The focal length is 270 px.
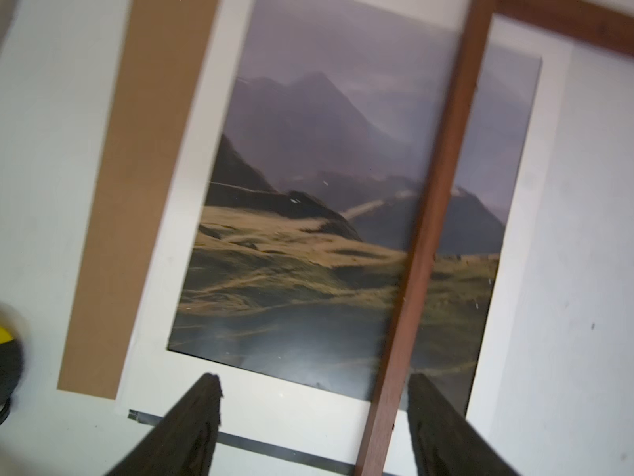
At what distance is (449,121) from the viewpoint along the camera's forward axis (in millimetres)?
224

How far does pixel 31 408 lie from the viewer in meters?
0.22

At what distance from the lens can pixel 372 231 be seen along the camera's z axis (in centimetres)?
22.5

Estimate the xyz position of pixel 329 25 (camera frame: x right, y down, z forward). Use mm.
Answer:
(11, -171, 227)

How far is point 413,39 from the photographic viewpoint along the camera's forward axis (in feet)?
0.75

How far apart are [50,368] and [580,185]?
47.4 centimetres

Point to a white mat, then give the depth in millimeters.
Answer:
(170, 264), 219 millimeters

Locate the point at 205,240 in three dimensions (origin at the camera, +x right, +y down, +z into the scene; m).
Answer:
(-0.093, 0.002, 0.220)

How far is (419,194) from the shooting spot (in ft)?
0.74

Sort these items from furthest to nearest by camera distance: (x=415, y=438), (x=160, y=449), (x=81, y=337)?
1. (x=81, y=337)
2. (x=415, y=438)
3. (x=160, y=449)

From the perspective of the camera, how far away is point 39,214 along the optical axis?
0.22 meters

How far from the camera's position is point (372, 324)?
22.3cm

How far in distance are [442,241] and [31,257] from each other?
344mm

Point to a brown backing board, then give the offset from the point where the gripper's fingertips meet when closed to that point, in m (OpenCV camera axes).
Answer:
[108, 206], offset (-0.172, -0.075, 0.124)

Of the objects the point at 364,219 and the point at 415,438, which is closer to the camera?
the point at 415,438

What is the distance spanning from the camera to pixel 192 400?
7.7 cm

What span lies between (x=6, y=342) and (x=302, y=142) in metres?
0.28

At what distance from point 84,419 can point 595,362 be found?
43.6 cm

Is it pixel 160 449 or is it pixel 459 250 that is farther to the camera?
pixel 459 250
